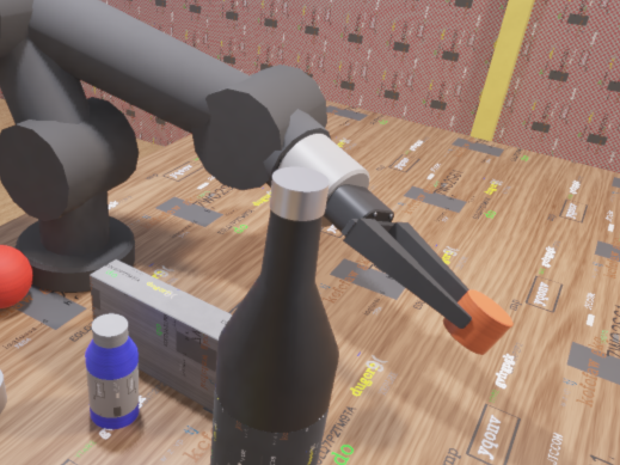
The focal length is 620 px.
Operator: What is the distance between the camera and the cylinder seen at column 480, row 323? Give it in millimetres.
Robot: 533
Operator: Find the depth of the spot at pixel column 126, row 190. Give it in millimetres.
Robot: 932
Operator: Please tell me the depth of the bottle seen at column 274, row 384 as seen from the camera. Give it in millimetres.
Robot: 350
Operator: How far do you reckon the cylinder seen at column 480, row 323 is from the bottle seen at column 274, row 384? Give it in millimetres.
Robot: 244
